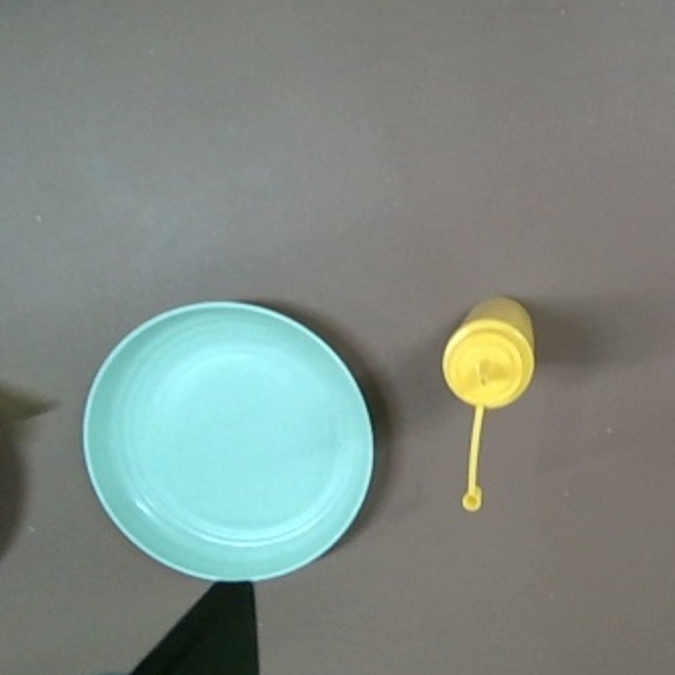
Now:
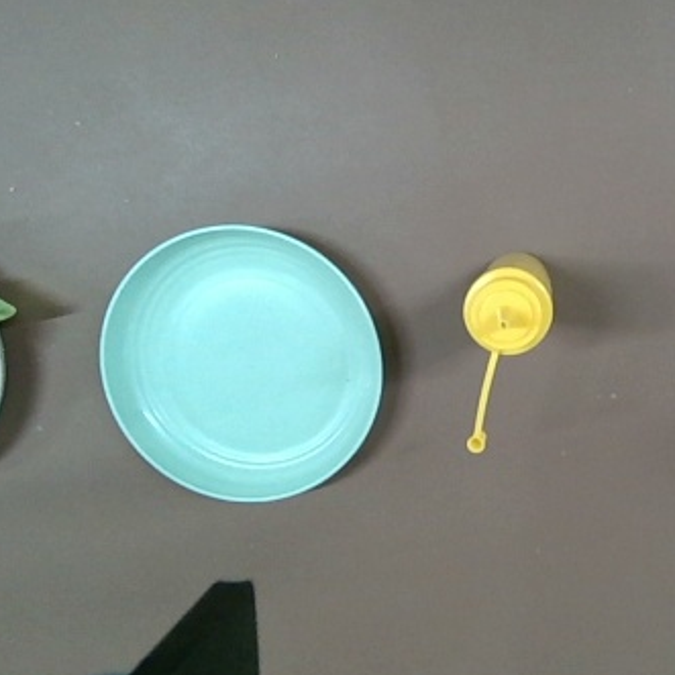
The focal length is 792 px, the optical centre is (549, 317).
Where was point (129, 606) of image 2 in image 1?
out of view
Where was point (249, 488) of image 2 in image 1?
[251, 566]
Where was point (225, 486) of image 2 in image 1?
[226, 567]
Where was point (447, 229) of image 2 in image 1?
[422, 282]
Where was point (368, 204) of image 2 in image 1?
[339, 266]
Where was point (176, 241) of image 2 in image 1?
[149, 326]
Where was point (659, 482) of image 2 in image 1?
[666, 512]
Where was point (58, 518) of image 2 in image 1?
[60, 619]
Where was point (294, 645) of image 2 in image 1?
out of view
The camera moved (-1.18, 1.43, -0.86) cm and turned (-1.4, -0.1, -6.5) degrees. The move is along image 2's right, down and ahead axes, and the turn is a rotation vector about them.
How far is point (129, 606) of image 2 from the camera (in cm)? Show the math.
In image 1: out of view, so can't triangulate
Estimated depth ≈ 60.5 cm
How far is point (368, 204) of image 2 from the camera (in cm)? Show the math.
In image 1: (339, 266)
Lens distortion: small
With the camera's turn undone = (339, 266) rotated by (1.4, 0.1, 6.5) degrees = (348, 223)
Parallax in x = 348 - 368 = -20 px
Pixels from centre = 348 - 549 = -201 px
Depth = (focal length × move right - pixels from centre × move ahead) / parallax = (792 × (-1.18) - (-201) × (-0.86)) / (-20) = (-934.56 - 172.86) / (-20) = -1107.42 / (-20) = 55.4 cm
